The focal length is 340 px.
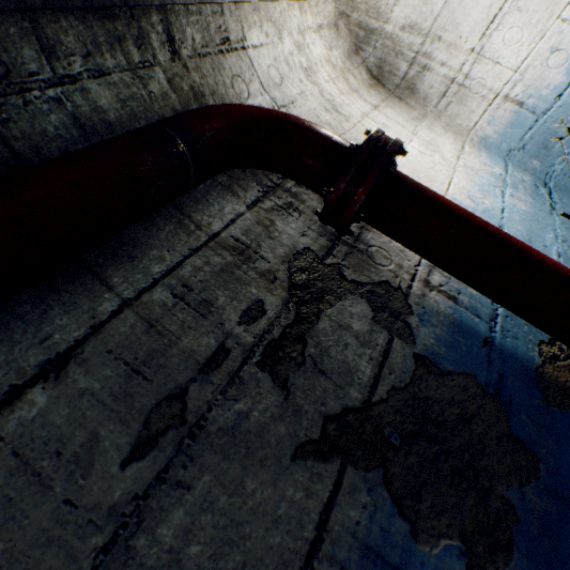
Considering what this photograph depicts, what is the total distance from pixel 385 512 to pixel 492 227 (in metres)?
0.93

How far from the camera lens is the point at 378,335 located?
1.13 m

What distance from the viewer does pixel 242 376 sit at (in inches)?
34.8

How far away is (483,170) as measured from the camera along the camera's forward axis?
7.75ft

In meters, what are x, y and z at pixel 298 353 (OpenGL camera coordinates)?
(0.04, -0.19, -0.98)

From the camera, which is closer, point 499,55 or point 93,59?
point 93,59

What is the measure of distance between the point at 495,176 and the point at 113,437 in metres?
2.63

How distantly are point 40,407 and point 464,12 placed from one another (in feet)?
10.6

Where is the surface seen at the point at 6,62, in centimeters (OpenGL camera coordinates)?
(-74, 59, -85)

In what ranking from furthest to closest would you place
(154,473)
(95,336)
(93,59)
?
(93,59)
(95,336)
(154,473)

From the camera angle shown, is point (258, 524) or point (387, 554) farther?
point (387, 554)

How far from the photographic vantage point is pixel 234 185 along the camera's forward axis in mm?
1311

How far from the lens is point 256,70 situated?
1687 millimetres

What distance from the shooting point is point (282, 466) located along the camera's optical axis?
0.79m

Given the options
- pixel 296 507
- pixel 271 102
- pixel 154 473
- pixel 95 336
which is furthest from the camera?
pixel 271 102

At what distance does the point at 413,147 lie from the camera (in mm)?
2235

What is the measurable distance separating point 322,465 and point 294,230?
80 cm

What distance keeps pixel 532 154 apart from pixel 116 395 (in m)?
3.20

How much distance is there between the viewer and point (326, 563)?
705mm

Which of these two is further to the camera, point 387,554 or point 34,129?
point 34,129

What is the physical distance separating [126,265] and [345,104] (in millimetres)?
1900

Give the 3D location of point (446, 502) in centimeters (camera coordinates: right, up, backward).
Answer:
(39, -52, -87)

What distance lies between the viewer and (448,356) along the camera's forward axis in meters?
1.17
